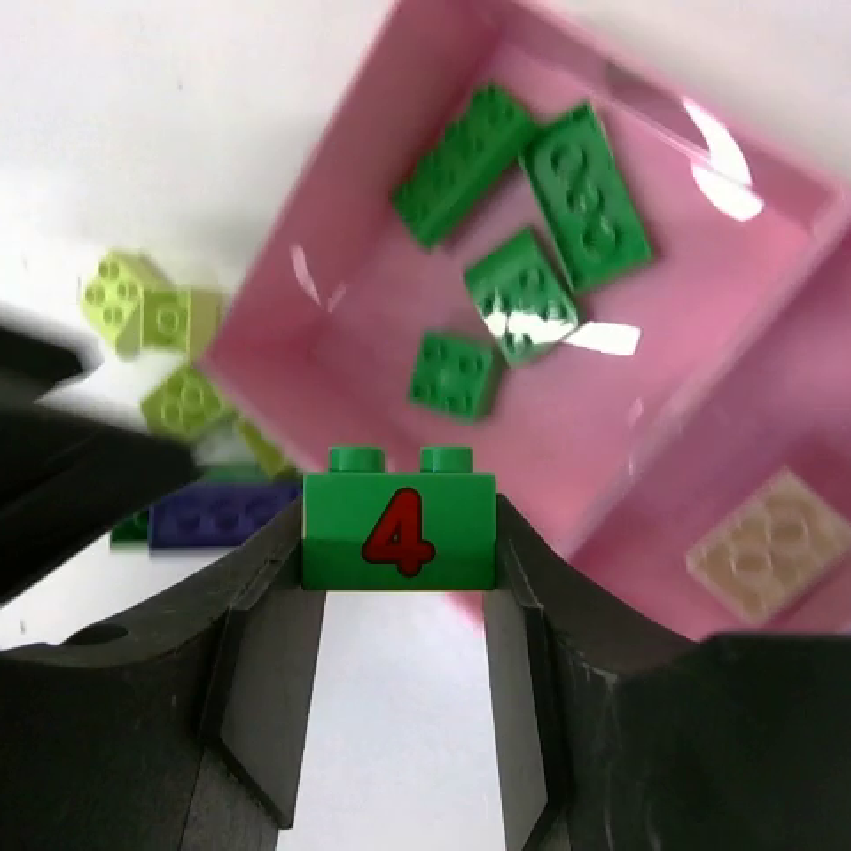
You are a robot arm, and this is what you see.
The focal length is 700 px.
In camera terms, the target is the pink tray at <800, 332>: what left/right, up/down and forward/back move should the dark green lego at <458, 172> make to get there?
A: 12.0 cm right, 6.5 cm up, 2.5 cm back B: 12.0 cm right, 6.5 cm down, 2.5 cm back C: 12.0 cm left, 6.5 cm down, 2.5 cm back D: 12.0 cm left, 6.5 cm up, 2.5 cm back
B
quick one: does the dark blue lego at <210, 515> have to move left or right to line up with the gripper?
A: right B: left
A
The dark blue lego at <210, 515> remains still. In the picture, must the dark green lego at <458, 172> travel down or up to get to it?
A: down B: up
A
